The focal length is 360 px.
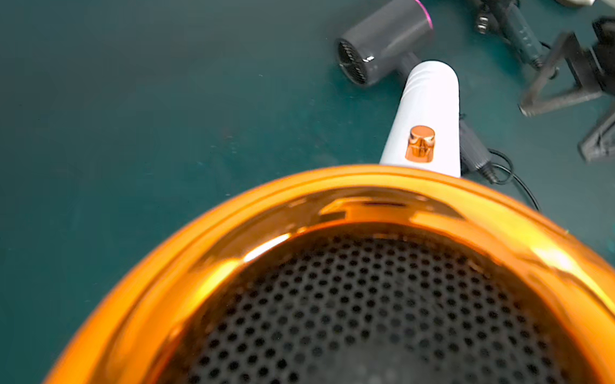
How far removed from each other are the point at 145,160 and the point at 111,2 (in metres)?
0.193

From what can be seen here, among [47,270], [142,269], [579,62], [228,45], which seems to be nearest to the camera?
[142,269]

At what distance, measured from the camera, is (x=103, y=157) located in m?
0.432

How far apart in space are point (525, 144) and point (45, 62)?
1.966 ft

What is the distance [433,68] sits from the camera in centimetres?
15.6

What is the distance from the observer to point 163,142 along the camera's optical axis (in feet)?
1.439

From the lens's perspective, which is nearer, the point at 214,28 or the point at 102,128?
the point at 102,128

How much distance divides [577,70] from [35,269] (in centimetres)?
53.0

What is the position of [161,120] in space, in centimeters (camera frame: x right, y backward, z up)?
(-16.1, -44.3, 8.0)

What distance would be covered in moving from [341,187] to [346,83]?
41.0 centimetres

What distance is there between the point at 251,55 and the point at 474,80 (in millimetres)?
313

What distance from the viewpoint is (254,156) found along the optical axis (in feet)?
1.454

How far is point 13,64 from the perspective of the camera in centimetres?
44.2

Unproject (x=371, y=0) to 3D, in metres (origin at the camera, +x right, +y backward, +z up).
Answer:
(0.092, -0.489, 0.260)

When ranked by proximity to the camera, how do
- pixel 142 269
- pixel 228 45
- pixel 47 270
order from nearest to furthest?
pixel 142 269
pixel 47 270
pixel 228 45

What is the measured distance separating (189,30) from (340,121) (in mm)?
215

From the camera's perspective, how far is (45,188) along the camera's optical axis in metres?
0.425

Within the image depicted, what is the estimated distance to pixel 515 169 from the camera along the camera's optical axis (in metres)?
0.462

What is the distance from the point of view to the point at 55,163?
1.406ft

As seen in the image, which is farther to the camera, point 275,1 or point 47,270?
point 275,1

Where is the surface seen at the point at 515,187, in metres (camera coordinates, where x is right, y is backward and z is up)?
(0.282, -0.458, 0.003)

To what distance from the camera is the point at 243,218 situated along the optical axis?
0.080m

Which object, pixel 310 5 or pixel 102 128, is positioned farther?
pixel 310 5
